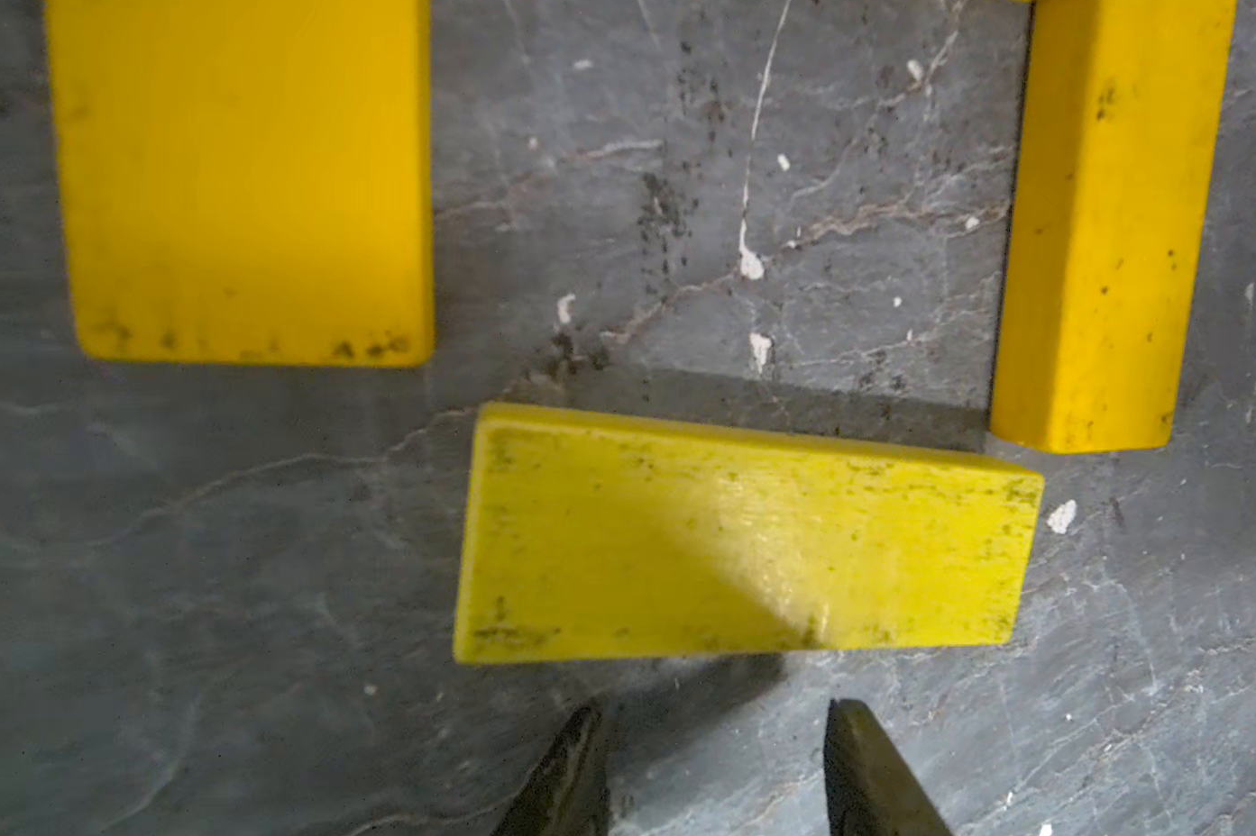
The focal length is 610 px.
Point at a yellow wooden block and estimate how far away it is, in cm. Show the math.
Location: (1130, 33)
Endpoints: (1021, 152), (1208, 181)
Span in the image = sqrt((1208 - 1021)^2 + (181 - 152)^2) = 189 px
Physical span: about 3.1 cm
Depth = focal length * physical span / span in the image = 610 * 3.1 / 189 = 10.0 cm
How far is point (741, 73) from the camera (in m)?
0.087
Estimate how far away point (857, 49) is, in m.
0.092
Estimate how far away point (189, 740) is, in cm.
7.7
